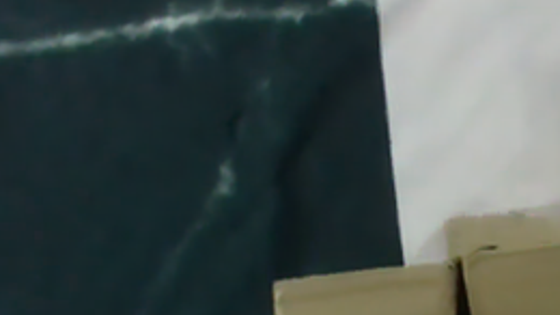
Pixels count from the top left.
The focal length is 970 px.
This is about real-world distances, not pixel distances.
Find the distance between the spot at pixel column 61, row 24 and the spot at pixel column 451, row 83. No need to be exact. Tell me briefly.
Looks like 173 mm.

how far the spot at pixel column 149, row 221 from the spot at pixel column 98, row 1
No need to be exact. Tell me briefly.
Estimated: 99 mm.

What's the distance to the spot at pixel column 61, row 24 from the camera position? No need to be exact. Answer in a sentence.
It's roughly 454 mm from the lens.

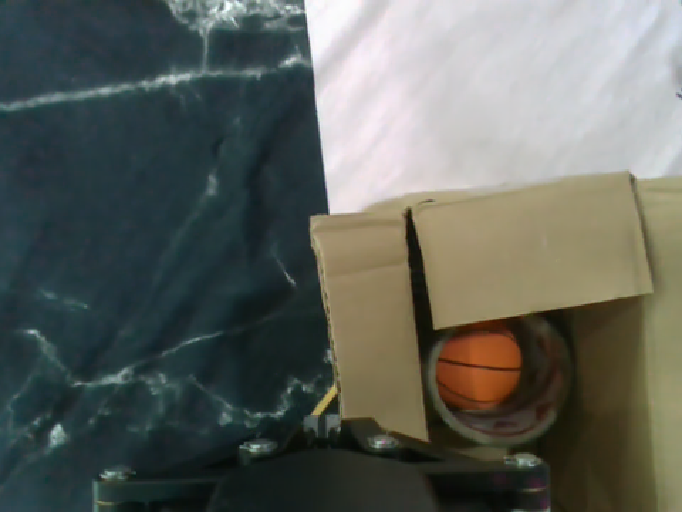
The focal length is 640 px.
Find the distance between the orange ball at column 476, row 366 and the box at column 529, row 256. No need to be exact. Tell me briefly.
Looks like 105 mm.

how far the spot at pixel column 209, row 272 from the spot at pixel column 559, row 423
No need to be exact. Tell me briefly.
Estimated: 245 mm.

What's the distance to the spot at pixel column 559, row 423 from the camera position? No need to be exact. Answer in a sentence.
It's roughly 409 mm from the lens.

